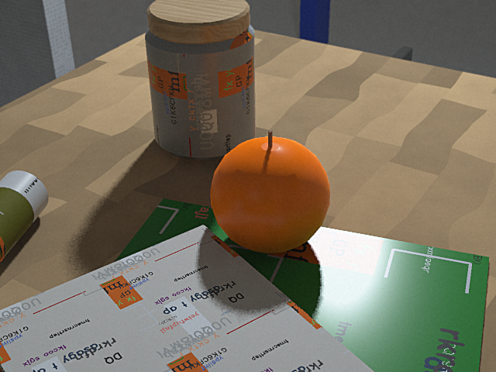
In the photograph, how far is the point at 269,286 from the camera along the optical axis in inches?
15.43

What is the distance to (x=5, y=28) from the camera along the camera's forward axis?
2.057 metres

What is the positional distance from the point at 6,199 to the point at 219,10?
0.630 ft

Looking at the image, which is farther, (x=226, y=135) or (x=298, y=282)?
(x=226, y=135)

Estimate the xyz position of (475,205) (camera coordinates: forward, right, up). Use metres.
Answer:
(0.486, 0.152, -0.013)

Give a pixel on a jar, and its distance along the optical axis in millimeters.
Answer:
(201, 76), 498 millimeters

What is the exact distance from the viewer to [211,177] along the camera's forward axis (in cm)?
52.2

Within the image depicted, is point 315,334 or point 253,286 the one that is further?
point 253,286

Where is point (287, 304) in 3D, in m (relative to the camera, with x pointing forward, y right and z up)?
(0.379, 0.021, -0.062)

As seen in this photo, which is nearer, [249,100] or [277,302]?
[277,302]

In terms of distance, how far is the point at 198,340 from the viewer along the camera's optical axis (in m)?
0.359

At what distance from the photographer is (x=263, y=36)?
2.464ft

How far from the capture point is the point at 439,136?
0.567 metres

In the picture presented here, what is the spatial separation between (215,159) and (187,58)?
0.085 m

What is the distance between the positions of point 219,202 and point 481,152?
233 millimetres

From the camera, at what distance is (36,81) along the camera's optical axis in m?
2.097

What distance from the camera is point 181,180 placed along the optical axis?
51.9 cm

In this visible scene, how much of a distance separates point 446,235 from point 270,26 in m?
2.991
